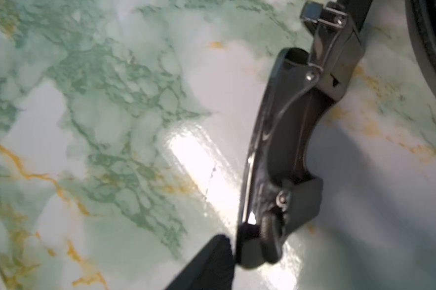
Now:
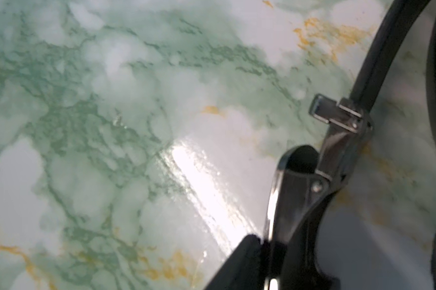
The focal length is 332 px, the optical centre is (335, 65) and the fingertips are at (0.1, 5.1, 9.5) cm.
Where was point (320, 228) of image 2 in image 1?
[312, 135]
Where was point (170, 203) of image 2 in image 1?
[182, 128]
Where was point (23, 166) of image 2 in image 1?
[48, 104]
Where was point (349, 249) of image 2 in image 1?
[339, 156]
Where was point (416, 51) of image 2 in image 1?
out of view
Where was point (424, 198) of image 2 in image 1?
[411, 109]
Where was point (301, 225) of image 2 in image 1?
[295, 114]
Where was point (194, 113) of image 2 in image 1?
[200, 49]
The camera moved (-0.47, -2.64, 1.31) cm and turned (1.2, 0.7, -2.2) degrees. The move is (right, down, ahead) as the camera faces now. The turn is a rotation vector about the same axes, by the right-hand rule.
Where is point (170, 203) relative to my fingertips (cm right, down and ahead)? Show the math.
Same point in image 1: (182, 128)
Lens distortion: small
Corrected for the turn = (182, 128) rotated by (-1.2, -0.7, 2.2) degrees = (174, 130)
Disparity in y = 130 - 203 = -73 px
Pixels from centre = 130 - 65 = 65 px
Depth = (focal length · move down - pixels from centre · move ahead) / disparity = (332 · (-2.64) - 65 · 1.31) / (-73) = (-876.48 - 85.15) / (-73) = -961.63 / (-73) = 13.2 cm
Right of the camera ≈ -6.6 cm
Down from the camera ≈ 5.2 cm
Offset = (right, down, depth) - fingertips = (-6.6, 5.2, 13.2) - (0.1, 5.1, 9.5) = (-6.7, 0.1, 3.7) cm
Between the fingers? no
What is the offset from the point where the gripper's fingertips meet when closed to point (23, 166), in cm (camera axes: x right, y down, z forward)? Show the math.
Same point in image 1: (48, 104)
Lens distortion: small
Corrected for the turn = (48, 104) rotated by (-1.2, -0.7, 2.2) degrees = (39, 100)
Disparity in y = 100 - 166 = -66 px
Pixels from centre = 100 - 65 = 35 px
Depth = (focal length · move down - pixels from centre · move ahead) / disparity = (332 · (-2.64) - 35 · 1.31) / (-66) = (-876.48 - 45.85) / (-66) = -922.33 / (-66) = 14.0 cm
Right of the camera ≈ -13.2 cm
Down from the camera ≈ 4.0 cm
Offset = (right, down, depth) - fingertips = (-13.2, 4.0, 14.0) - (0.1, 5.1, 9.5) = (-13.3, -1.1, 4.5) cm
Between the fingers? no
